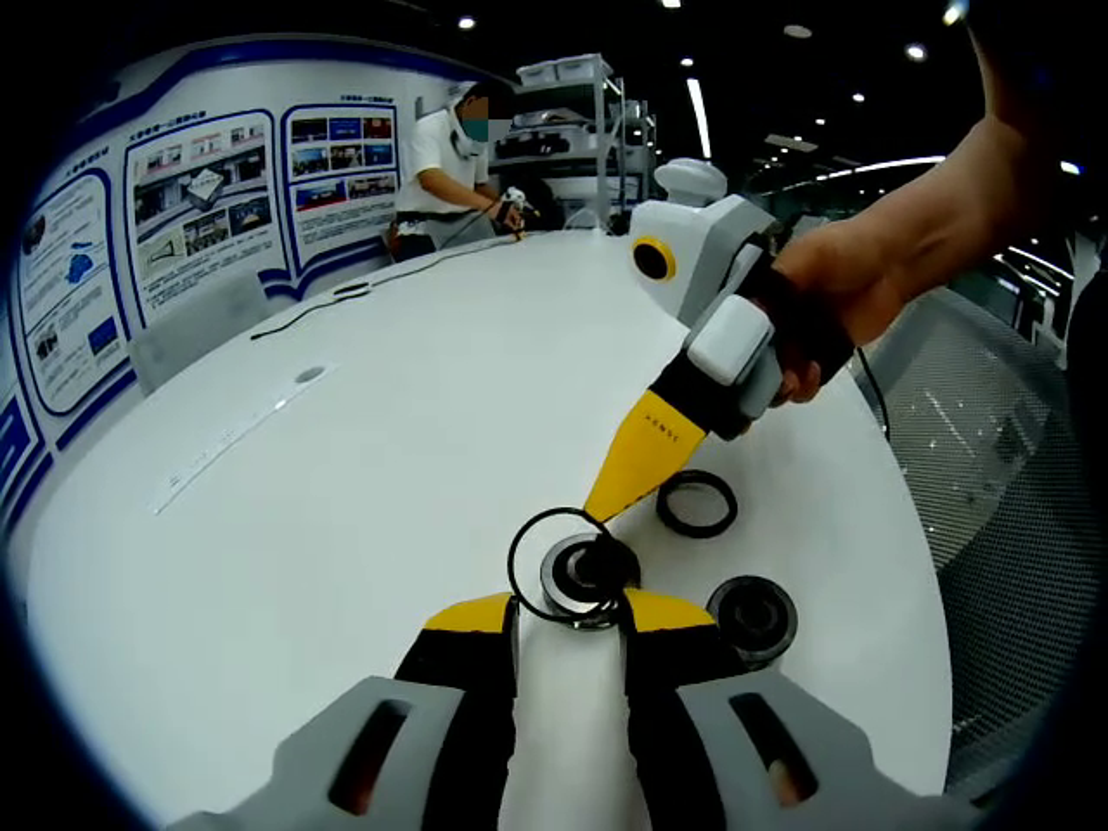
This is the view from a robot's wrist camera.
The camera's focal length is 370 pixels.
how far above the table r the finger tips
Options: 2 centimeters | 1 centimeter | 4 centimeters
4 centimeters

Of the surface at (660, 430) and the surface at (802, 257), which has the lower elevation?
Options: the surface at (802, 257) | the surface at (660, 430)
the surface at (660, 430)

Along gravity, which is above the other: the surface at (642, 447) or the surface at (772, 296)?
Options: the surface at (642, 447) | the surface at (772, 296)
the surface at (772, 296)

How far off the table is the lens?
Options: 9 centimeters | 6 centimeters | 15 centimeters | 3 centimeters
15 centimeters

